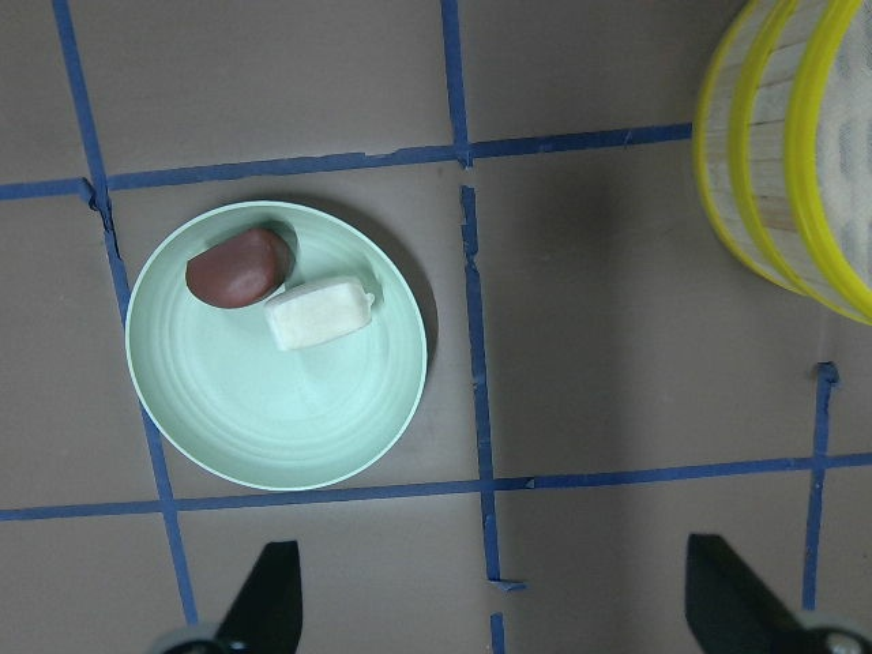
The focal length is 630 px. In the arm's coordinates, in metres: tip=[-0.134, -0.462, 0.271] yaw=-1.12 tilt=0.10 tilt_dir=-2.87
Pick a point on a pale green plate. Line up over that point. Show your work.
Pale green plate: pixel (270, 418)
Where the gripper would land: (467, 325)
Gap right in the image ~ -0.141 m
Gap up in the image ~ -0.066 m
Image right, in the arm's axes = (cos(yaw), sin(yaw)) = (cos(-1.12), sin(-1.12)) = (0.436, -0.900)
Image up, in the arm's axes = (-sin(yaw), cos(yaw)) = (0.900, 0.436)
Move = gap right * image right + gap up * image up = -0.141 * (0.436, -0.900) + (-0.066) * (0.900, 0.436) = (-0.121, 0.098) m
Goal = tip + move = (-0.134, -0.462) + (-0.121, 0.098) = (-0.255, -0.364) m
Length of the move = sqrt((-0.121)**2 + 0.098**2) = 0.156 m
Already lined up (within 0.02 m)? 0.156 >= 0.02, so no
